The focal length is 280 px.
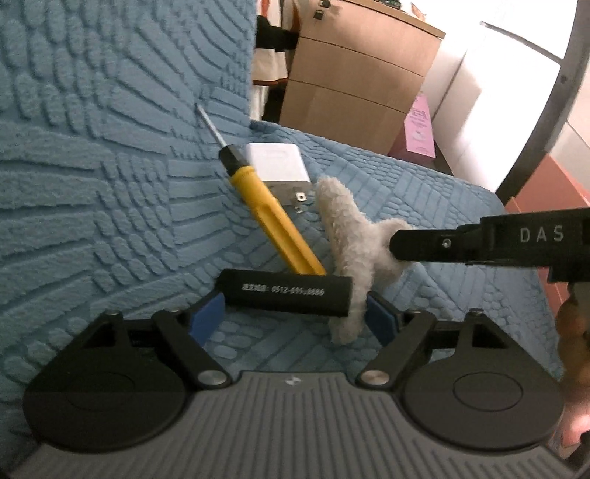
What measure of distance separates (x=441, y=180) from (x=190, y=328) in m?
0.33

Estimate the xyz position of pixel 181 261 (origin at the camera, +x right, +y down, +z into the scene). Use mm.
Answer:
(-61, 17, 141)

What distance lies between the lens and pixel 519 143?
63.4 cm

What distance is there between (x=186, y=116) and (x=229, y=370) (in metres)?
0.15

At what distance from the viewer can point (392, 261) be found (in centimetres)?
16.0

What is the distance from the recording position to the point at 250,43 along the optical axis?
0.20m

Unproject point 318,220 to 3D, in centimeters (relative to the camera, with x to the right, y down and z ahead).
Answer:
(1.9, -0.8, 22.3)

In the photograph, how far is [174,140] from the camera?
0.14 m

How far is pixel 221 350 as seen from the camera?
137 mm

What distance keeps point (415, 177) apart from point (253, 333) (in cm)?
25.3

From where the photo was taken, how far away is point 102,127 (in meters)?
0.07

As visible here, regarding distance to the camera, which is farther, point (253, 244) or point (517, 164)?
point (517, 164)

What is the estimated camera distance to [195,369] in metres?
0.06

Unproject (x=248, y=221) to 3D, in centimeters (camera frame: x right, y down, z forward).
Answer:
(-3.4, -0.7, 20.5)

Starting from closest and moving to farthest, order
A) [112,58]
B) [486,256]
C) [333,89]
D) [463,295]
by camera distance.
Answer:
[112,58] < [486,256] < [463,295] < [333,89]

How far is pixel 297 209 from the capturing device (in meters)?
0.23

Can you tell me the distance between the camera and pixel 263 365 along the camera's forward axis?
0.14 metres

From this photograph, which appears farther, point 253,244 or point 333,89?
point 333,89

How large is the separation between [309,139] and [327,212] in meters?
0.15

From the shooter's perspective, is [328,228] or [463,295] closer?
[328,228]

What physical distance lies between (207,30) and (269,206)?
0.422ft

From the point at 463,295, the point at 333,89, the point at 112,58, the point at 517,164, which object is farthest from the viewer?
the point at 333,89

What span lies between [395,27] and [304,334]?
0.81 meters
